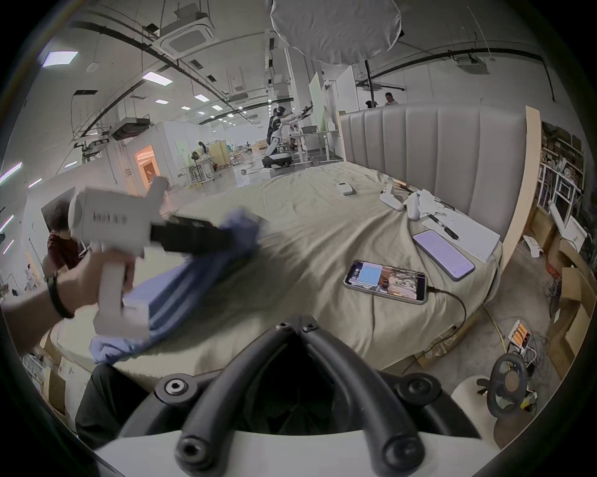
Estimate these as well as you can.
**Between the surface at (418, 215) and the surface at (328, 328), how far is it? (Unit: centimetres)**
42.1 centimetres

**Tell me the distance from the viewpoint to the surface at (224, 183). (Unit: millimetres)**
4032 millimetres

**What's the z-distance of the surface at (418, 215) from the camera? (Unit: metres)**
0.442 metres

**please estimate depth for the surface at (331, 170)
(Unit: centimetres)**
101.7 centimetres

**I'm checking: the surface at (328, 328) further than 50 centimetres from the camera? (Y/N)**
N

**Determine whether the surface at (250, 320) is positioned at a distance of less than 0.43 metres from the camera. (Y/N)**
Y

